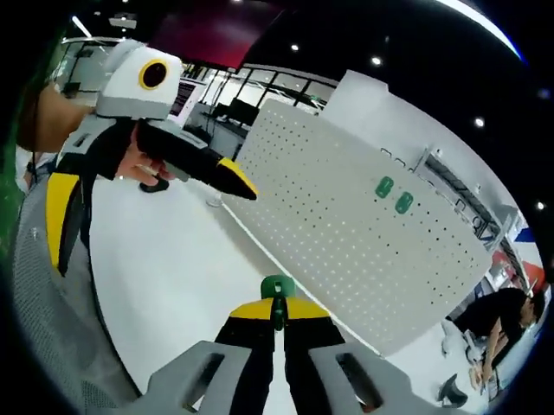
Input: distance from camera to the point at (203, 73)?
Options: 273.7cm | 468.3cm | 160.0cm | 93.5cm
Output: 468.3cm
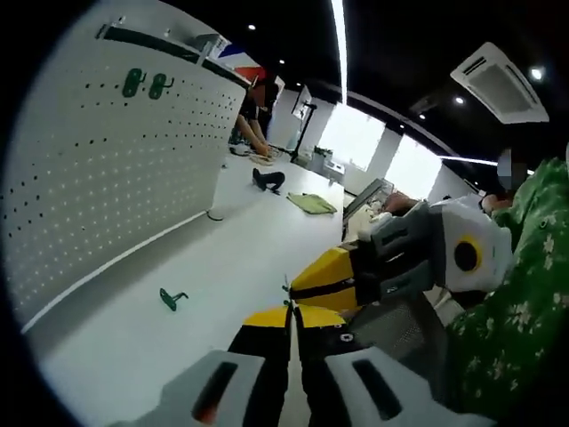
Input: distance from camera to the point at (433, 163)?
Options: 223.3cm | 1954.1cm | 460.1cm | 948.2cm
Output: 460.1cm
